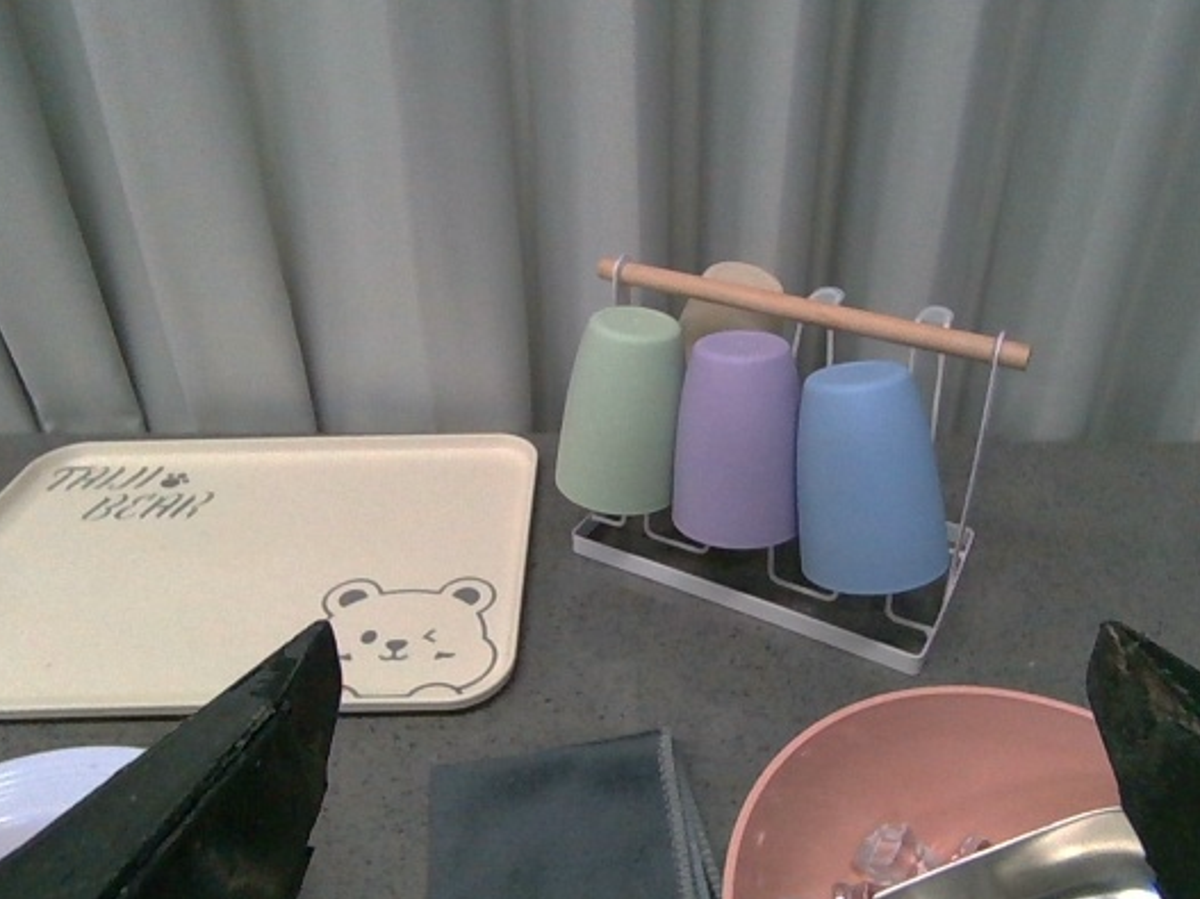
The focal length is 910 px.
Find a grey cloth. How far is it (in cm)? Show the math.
Position in the image: (570, 852)
Opposite edges: (431, 865), (708, 851)
Span in the image = sqrt((708 - 431)^2 + (865 - 851)^2) = 277 px
Actual span ≈ 12.2 cm
Depth = focal length * actual span / span in the image = 910 * 12.2 / 277 = 40.1 cm
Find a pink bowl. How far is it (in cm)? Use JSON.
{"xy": [955, 761], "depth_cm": 36.7}
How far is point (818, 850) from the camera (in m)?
0.357
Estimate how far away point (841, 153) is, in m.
0.667
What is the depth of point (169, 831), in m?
0.069
